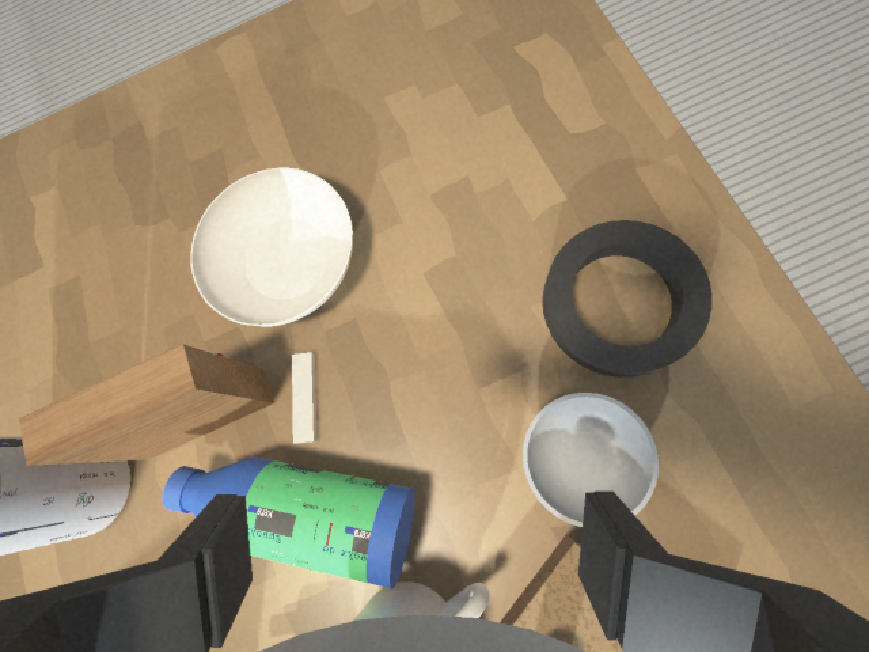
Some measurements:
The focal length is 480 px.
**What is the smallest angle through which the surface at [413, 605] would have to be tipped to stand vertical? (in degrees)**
0°

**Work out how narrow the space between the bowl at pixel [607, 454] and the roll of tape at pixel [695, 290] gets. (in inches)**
0.7 inches

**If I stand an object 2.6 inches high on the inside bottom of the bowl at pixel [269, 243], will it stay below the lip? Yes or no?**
No

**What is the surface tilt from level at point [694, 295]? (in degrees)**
0°

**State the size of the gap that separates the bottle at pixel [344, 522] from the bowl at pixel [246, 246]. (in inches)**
3.7 inches

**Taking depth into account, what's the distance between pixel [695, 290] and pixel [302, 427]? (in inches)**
11.9 inches

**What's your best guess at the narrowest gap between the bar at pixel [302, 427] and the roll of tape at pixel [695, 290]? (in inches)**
7.2 inches

